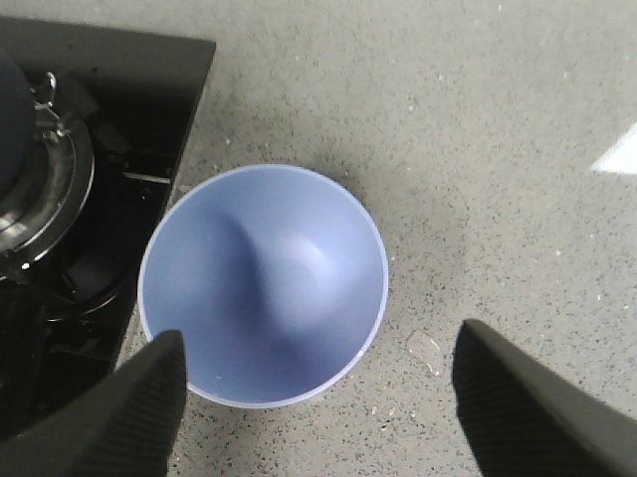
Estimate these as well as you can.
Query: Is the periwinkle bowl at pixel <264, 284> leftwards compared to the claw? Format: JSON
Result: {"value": true}
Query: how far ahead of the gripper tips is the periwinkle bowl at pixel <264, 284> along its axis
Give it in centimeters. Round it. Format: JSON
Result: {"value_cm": 22}
